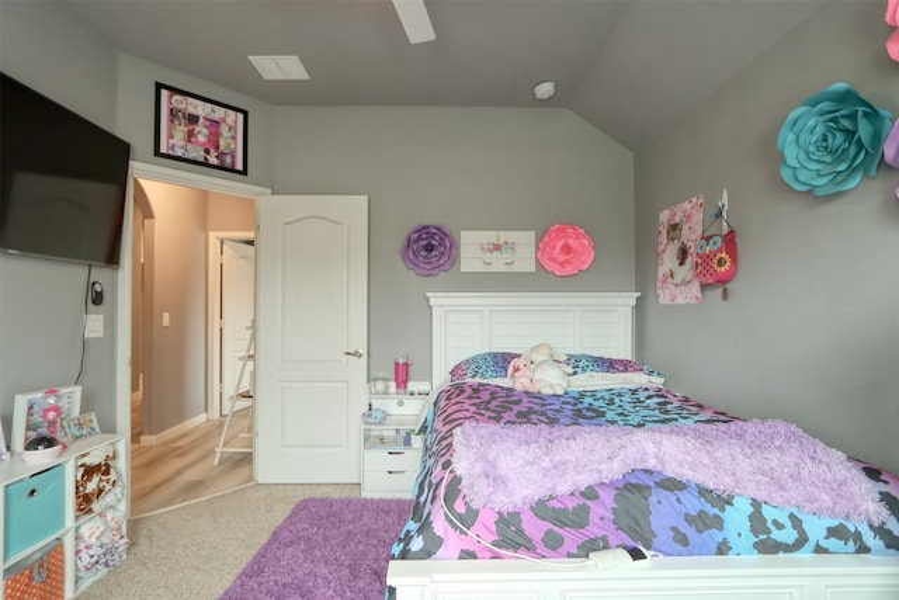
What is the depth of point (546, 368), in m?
2.27
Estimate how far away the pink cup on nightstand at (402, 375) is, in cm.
293.2
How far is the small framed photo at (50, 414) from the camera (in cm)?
173.4
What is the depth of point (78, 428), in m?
1.93
